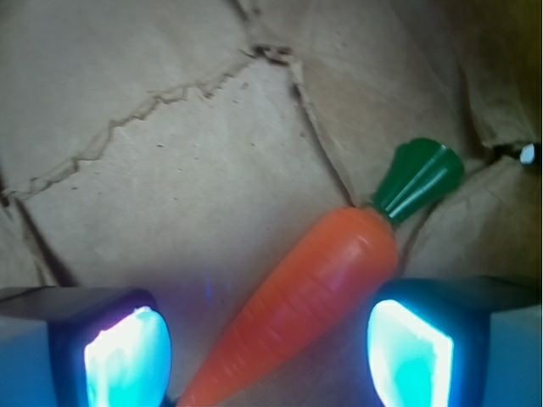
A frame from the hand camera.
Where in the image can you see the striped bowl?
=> I don't see a striped bowl.
Find the distance between the spot at pixel <170, 384> and the spot at pixel <199, 264>. (in millimetres) Answer in a sentence.
=> The spot at pixel <199, 264> lies at a distance from the spot at pixel <170, 384> of about 47 millimeters.
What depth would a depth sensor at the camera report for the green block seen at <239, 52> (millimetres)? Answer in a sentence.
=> This image doesn't seem to have a green block in it.
Looking at this photo, what's the depth of the carrot seen at <309, 300> (millimetres)? Tell me briefly.
=> The carrot seen at <309, 300> sits 81 millimeters from the camera.
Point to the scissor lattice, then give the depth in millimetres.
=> I'd need a view that shows the scissor lattice, and this one doesn't.
